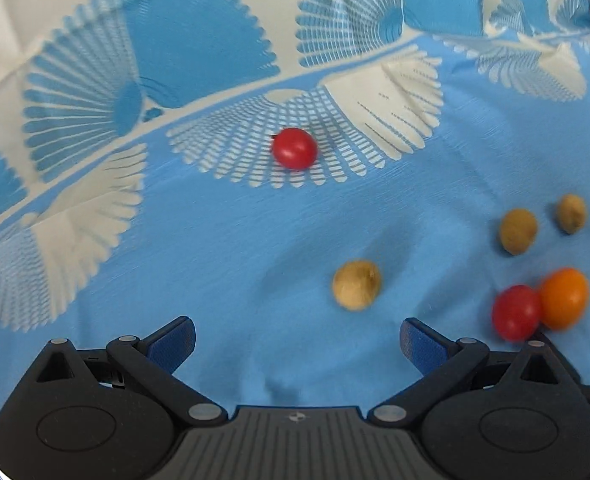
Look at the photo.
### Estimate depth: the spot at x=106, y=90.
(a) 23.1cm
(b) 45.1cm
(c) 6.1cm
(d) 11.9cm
(a) 23.1cm

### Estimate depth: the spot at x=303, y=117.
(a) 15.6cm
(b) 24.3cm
(b) 24.3cm

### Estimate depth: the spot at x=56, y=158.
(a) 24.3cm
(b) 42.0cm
(a) 24.3cm

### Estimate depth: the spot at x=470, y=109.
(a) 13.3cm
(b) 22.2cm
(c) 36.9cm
(b) 22.2cm

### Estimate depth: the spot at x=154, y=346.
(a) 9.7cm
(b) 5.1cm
(a) 9.7cm

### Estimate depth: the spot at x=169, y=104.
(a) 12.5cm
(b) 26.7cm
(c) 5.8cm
(b) 26.7cm

